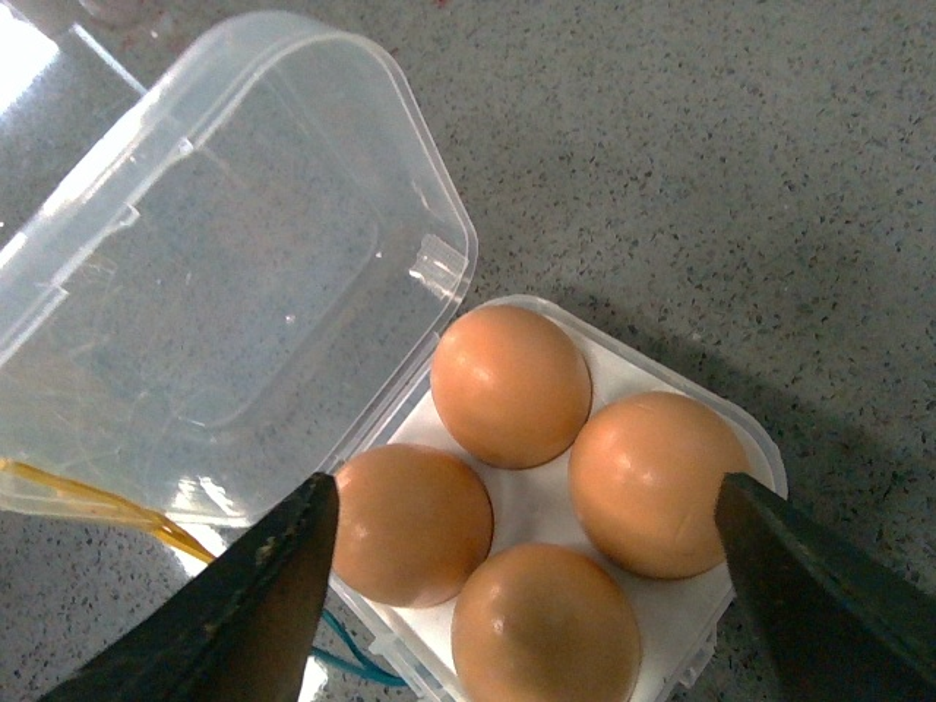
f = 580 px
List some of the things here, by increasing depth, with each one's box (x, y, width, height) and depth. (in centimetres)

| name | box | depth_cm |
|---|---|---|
| orange ball | [452, 544, 189, 158] | 11.8 |
| orange ball | [569, 392, 181, 186] | 11.9 |
| orange ball | [333, 445, 160, 162] | 13.8 |
| orange ball | [430, 306, 162, 163] | 14.1 |

